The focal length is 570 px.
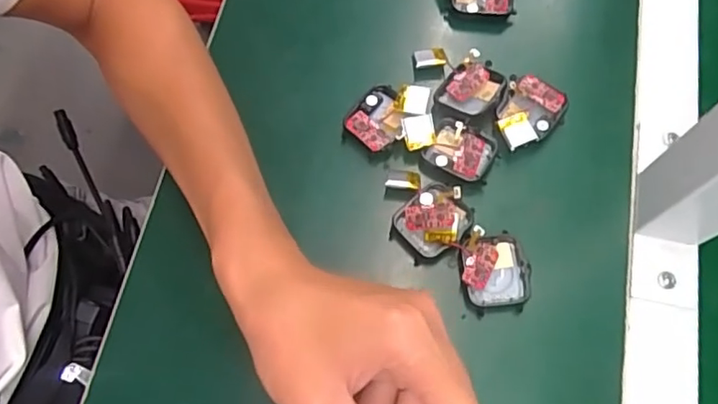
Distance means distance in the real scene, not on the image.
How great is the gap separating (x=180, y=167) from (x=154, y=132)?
32mm

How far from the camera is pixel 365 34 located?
40.9 centimetres

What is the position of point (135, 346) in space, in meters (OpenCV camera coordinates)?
(-0.135, 0.088, 0.346)

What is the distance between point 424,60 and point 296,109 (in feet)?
0.307

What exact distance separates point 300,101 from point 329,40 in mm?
54

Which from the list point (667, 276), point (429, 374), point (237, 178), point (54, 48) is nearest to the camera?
point (429, 374)

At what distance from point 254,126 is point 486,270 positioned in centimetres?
17.6

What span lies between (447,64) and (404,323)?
0.695ft

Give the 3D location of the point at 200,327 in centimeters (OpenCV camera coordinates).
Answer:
(-9.4, 7.5, 33.9)

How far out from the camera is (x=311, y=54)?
0.401 meters

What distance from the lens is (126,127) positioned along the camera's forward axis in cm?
128.0

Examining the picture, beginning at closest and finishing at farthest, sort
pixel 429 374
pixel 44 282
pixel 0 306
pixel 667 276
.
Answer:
pixel 429 374 < pixel 667 276 < pixel 0 306 < pixel 44 282

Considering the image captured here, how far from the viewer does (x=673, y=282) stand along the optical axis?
340mm

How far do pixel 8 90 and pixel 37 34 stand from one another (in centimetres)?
15.1

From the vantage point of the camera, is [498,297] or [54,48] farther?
[54,48]

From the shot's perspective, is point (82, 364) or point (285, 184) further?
point (82, 364)

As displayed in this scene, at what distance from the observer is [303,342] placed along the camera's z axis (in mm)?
254

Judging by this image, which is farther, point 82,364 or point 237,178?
point 82,364

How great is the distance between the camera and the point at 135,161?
1293mm

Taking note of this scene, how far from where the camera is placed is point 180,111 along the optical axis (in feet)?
1.095

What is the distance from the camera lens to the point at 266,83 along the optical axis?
1.278 ft

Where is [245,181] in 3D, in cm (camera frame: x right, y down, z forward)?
(-6.1, -1.1, 30.8)

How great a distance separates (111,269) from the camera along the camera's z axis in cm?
52.1
